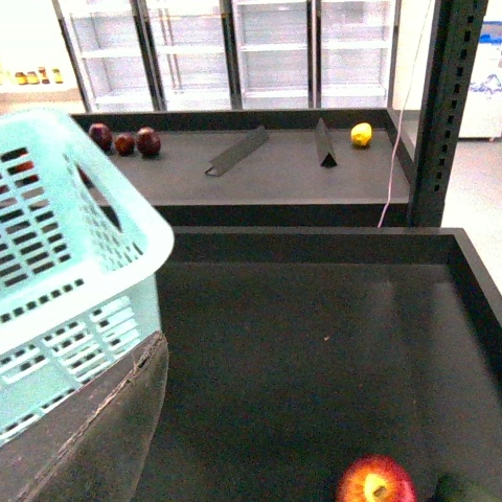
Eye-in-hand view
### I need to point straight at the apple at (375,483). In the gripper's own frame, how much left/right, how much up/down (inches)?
right 2.4 inches; down 12.7 inches

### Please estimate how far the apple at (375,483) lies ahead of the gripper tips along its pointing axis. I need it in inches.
6.3 inches

